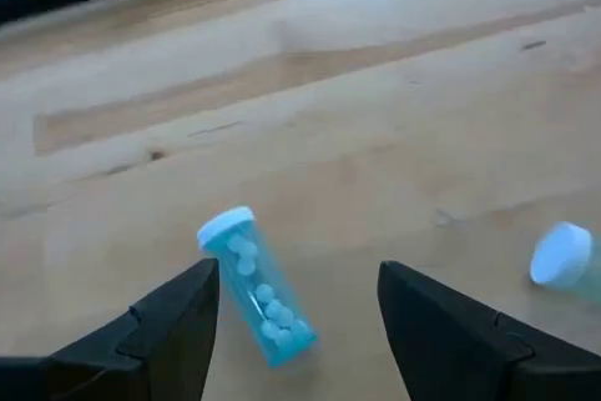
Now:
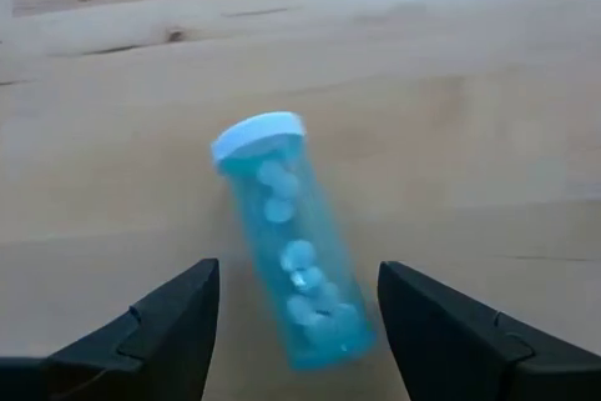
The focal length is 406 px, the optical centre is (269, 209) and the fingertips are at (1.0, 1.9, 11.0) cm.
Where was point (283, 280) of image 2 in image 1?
[256, 311]
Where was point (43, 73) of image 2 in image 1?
[67, 195]
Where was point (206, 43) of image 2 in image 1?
[179, 156]
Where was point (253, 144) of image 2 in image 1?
[223, 231]
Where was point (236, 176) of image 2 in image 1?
[215, 250]
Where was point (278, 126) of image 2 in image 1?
[238, 217]
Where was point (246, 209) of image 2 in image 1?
[224, 269]
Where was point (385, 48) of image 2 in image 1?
[303, 142]
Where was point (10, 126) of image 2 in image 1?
[52, 237]
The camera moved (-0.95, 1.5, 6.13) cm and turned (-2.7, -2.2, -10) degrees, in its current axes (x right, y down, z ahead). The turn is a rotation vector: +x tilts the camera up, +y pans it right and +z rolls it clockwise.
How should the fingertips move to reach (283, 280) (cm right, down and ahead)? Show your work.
Same point in image 1: (256, 311)
Lens distortion: small
Corrected for the turn = (256, 311) rotated by (2.7, 2.2, 10) degrees = (256, 288)
Disparity in x = 256 - 283 = -27 px
Pixels from centre = 256 - 269 = -13 px
Depth = (focal length * move right - pixels from centre * move ahead) / disparity = (406 * (-0.95) - (-13) * 6.13) / (-27) = (-385.7 - (-79.69)) / (-27) = -306.01 / (-27) = 11.3 cm
Right of the camera = (x - centre x) * depth / focal length = (283 - 269) * 11.3 / 406 = 0.4 cm
Down from the camera = (y - centre y) * depth / focal length = (280 - 209) * 11.3 / 406 = 2.0 cm
Offset = (right, down, depth) - fingertips = (0.4, 2.0, 11.3) - (1.0, 1.9, 11.0) = (-0.6, 0.1, 0.3) cm
Is that point where the fingertips would close? yes
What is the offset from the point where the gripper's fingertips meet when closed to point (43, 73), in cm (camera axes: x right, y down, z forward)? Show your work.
Same point in image 1: (67, 195)
Lens distortion: small
Corrected for the turn = (67, 195) rotated by (2.7, 2.2, 10) degrees = (92, 143)
Disparity in y = 143 - 73 = 70 px
Pixels from centre = 143 - 209 = -66 px
Depth = (focal length * move down - pixels from centre * move ahead) / disparity = (406 * 1.5 - (-66) * 6.13) / 70 = (609 - (-404.58)) / 70 = 1013.58 / 70 = 14.5 cm
Right of the camera = (x - centre x) * depth / focal length = (43 - 269) * 14.5 / 406 = -8.1 cm
Down from the camera = (y - centre y) * depth / focal length = (73 - 209) * 14.5 / 406 = -4.9 cm
Offset = (right, down, depth) - fingertips = (-8.1, -4.9, 14.5) - (1.0, 1.9, 11.0) = (-9.1, -6.8, 3.5) cm
Is that point where the fingertips would close? no
